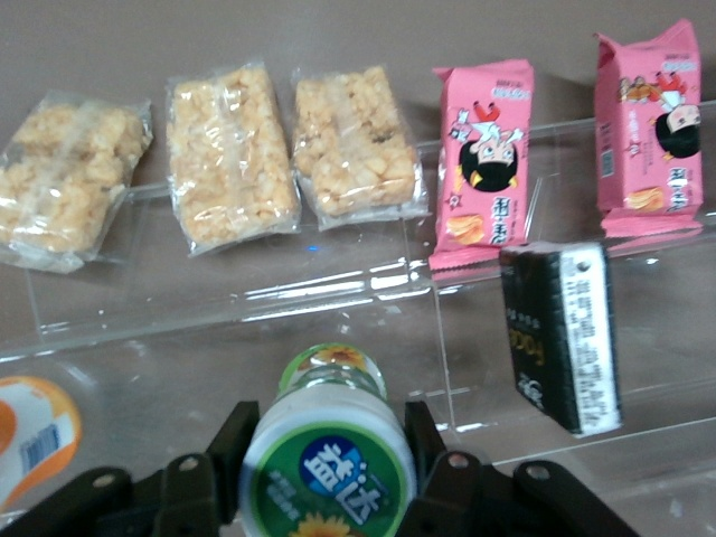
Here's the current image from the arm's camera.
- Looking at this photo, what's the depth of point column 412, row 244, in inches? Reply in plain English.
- In camera coordinates, point column 412, row 244 has a depth of 11.3 inches.
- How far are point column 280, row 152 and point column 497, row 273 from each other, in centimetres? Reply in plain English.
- The estimated distance from point column 497, row 273 to point column 280, row 152 is 14.4 centimetres.
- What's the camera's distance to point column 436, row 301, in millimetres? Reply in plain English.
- The z-distance from the camera to point column 436, row 301 is 296 millimetres.
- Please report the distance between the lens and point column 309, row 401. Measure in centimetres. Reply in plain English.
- Along the camera's viewing axis, point column 309, row 401 is 12.6 centimetres out.
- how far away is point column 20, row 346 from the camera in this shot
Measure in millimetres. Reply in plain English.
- The camera sees point column 20, row 346 at a depth of 281 millimetres.
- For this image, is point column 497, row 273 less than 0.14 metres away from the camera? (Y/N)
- N
